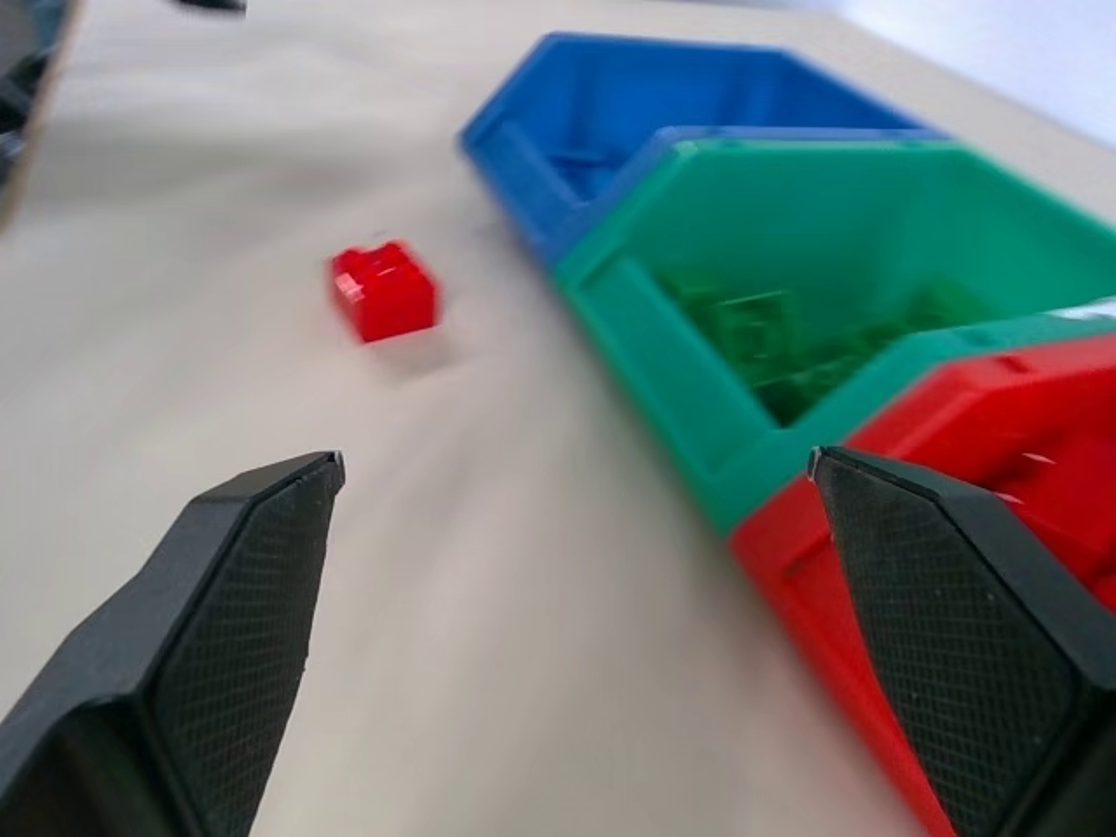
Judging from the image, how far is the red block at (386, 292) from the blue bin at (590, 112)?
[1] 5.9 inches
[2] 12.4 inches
[1]
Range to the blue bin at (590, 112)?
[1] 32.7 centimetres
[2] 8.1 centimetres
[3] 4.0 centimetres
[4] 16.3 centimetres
[1]
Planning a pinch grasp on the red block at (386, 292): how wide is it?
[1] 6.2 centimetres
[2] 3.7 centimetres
[2]
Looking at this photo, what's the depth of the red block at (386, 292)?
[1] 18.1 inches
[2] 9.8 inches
[2]
